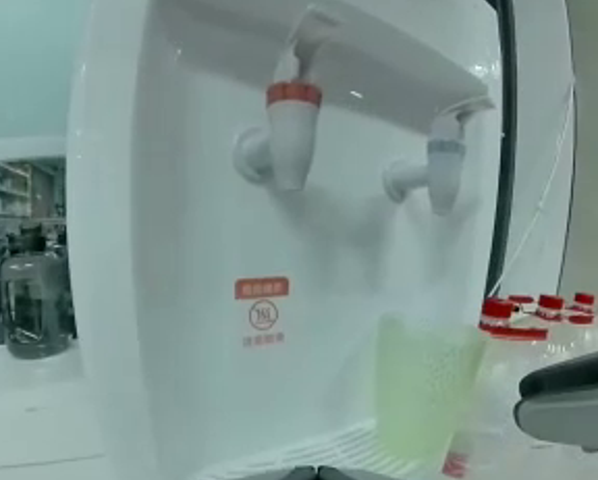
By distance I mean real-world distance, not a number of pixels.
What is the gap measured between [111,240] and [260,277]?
3.42 inches

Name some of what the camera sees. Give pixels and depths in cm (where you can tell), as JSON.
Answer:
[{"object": "tap", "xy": [441, 161], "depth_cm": 18.9}, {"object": "cup", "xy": [428, 389]}]

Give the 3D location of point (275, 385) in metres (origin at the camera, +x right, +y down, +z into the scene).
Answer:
(-0.016, 0.094, 0.189)

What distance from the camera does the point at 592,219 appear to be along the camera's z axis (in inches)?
35.46

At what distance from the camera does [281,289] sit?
0.622ft

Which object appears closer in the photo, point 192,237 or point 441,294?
point 192,237

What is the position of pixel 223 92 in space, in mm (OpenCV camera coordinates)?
(-41, -82, 169)

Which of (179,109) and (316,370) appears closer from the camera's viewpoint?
(179,109)

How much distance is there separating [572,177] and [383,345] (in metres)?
1.260

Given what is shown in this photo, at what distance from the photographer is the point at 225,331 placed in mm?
172

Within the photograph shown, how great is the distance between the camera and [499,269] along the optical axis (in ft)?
3.928

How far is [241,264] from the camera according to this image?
0.580 feet

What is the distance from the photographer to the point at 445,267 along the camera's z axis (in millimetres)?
255

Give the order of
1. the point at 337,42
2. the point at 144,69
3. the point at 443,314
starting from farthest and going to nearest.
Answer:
the point at 443,314 → the point at 337,42 → the point at 144,69

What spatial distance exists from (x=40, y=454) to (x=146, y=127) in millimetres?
434

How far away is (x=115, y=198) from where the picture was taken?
0.391 ft

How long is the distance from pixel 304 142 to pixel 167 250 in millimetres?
85

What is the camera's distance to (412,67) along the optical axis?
21.4cm
